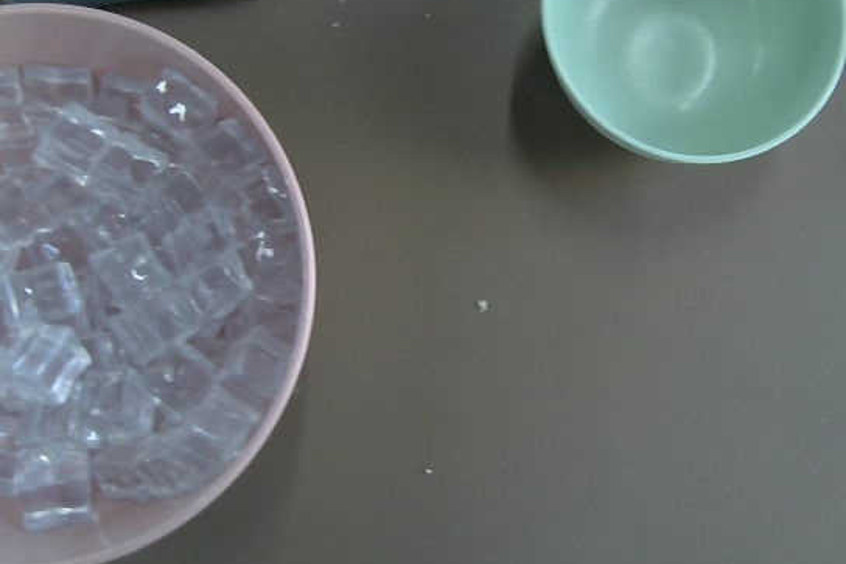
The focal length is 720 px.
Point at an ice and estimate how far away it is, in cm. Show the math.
Pixel: (53, 474)
Endpoints: (48, 446), (58, 525)
Apparent size = √((58 − 48)² + (525 − 446)²) = 80 px
Actual size ≈ 3.1 cm
Depth = focal length × actual size / apparent size = 720 × 3.1 / 80 = 27.9 cm
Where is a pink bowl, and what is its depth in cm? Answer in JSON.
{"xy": [53, 34], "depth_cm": 27.0}
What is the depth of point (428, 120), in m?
0.360
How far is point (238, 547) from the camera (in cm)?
33.4
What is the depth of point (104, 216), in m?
0.297
